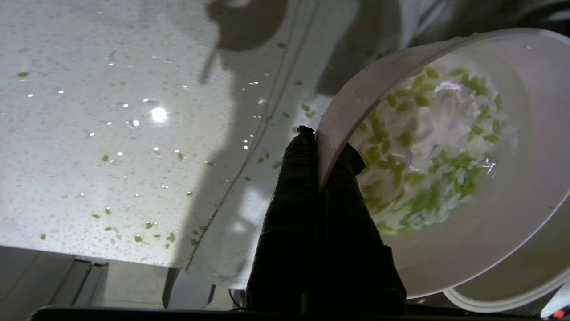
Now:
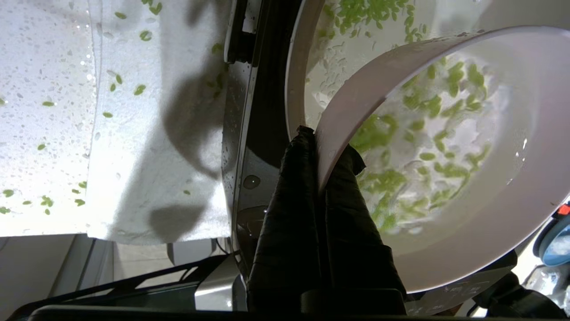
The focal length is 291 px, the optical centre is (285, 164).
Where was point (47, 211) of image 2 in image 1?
[167, 243]
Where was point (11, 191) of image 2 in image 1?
[151, 222]
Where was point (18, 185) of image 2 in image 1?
[158, 218]
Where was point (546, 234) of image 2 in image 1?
out of view
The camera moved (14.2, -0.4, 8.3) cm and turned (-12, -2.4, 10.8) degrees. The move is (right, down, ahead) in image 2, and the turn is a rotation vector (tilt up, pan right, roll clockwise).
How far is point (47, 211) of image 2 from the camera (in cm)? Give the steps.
Match in image 1: (167, 243)
Lens distortion: small
With the camera's turn undone = (167, 243) rotated by (12, 2.4, -10.8) degrees = (196, 198)
Shift in x = 196 - 47 = 149 px
Pixels from centre = 196 - 285 = -89 px
Depth = (focal length · move right - pixels from centre · move ahead) / shift = (291 · 14.2 - (-89) · 8.3) / 149 = (4132.2 - (-738.7)) / 149 = 4870.9 / 149 = 32.7 cm
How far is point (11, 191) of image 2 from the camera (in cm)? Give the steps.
Match in image 1: (151, 222)
Lens distortion: small
With the camera's turn undone = (151, 222) rotated by (12, 2.4, -10.8) degrees = (176, 182)
Shift in x = 176 - 11 = 165 px
Pixels from centre = 176 - 285 = -109 px
Depth = (focal length · move right - pixels from centre · move ahead) / shift = (291 · 14.2 - (-109) · 8.3) / 165 = (4132.2 - (-904.7)) / 165 = 5036.9 / 165 = 30.5 cm
